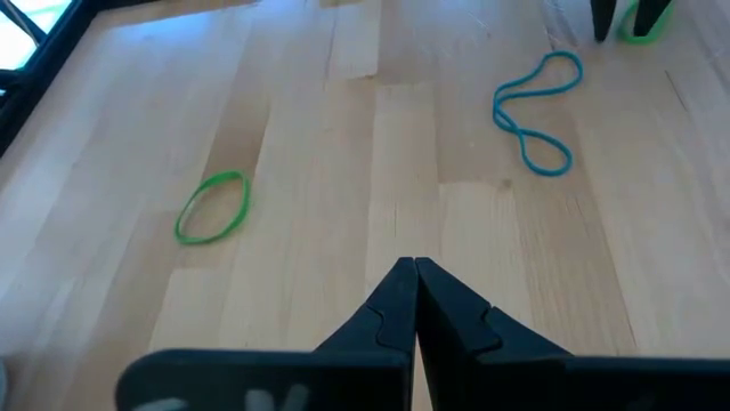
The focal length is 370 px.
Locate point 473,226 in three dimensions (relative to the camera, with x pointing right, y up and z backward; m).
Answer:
(0.066, -0.011, -0.229)

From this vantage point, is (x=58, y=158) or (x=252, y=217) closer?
(x=252, y=217)

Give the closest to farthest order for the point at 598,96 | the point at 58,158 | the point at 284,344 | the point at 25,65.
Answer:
the point at 284,344 < the point at 598,96 < the point at 58,158 < the point at 25,65

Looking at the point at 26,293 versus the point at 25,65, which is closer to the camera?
the point at 26,293

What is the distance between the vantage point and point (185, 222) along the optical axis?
0.913ft

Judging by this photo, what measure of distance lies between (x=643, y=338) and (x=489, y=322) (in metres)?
0.169

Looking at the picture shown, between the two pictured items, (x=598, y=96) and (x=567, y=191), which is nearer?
(x=567, y=191)

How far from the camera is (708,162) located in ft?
0.717

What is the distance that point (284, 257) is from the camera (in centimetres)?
24.6

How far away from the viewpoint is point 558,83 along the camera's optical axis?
0.270 metres

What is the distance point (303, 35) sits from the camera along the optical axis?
36.3cm

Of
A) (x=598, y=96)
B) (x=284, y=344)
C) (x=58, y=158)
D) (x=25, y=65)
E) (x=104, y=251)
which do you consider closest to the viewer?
(x=284, y=344)

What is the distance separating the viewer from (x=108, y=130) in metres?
0.353

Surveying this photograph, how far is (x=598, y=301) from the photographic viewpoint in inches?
7.65

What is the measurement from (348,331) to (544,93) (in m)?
0.266

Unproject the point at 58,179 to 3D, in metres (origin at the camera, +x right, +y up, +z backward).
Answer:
(-0.282, 0.027, -0.333)

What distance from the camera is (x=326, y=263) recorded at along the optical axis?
9.36 inches

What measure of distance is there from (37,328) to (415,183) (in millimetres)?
285

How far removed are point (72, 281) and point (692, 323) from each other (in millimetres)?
392

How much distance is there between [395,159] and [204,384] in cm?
24.0

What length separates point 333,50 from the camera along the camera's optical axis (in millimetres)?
342

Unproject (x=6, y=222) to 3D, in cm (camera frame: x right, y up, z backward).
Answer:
(-31.5, -1.1, -31.9)

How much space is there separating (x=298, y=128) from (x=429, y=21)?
0.158 m
